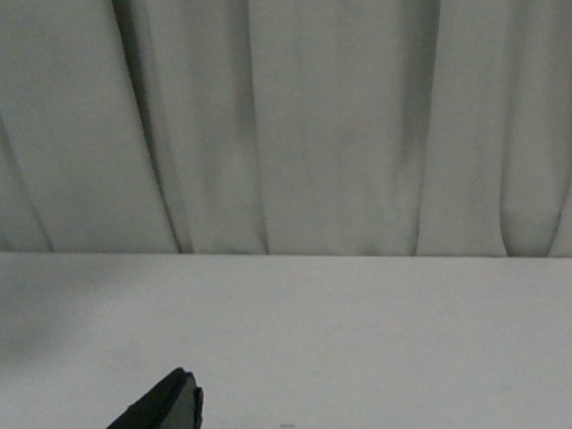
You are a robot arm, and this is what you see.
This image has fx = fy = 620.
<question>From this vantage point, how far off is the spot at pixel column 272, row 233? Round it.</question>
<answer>I'd say 61 centimeters.</answer>
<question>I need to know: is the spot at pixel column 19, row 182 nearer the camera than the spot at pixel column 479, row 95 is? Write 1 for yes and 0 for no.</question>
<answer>0</answer>
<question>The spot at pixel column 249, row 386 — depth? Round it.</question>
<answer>47 centimeters or so.</answer>
